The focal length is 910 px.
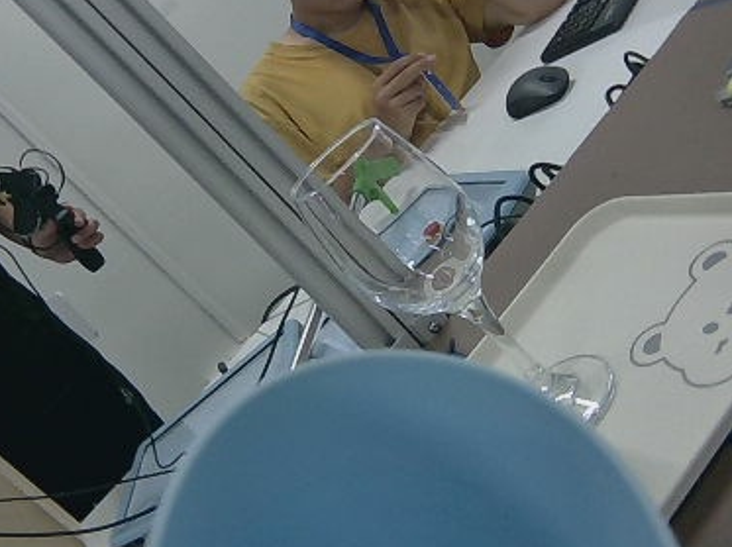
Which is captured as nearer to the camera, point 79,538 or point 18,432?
point 79,538

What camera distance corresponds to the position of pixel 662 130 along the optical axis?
27.22 inches

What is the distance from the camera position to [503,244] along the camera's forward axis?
738 millimetres

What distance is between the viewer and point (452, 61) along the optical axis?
157.3 cm

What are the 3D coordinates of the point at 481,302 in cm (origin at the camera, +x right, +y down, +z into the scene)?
(6.2, 1.6, 49.5)

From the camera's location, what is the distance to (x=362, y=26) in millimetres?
1586

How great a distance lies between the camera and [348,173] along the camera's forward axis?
1.486 ft

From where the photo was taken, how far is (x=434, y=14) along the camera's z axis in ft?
5.241

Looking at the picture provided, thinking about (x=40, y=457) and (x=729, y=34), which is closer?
(x=729, y=34)

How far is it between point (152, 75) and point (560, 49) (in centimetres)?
83.3

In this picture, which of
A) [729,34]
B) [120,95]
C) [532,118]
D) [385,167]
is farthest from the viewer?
[532,118]

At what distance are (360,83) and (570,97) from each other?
0.479m

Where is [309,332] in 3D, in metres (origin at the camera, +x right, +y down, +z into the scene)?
(-0.065, 0.067, 1.049)

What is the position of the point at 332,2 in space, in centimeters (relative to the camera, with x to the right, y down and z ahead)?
(-5.7, -46.2, 153.1)

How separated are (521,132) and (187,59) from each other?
0.680 meters

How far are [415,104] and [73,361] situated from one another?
0.735 m

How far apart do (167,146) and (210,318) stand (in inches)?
79.50

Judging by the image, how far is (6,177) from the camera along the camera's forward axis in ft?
3.976

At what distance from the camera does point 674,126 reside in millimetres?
682

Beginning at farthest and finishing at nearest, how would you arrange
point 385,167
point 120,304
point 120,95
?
point 120,304
point 120,95
point 385,167

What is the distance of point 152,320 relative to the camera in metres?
2.533

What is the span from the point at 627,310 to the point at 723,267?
6.1cm

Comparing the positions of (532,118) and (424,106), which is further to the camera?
(424,106)
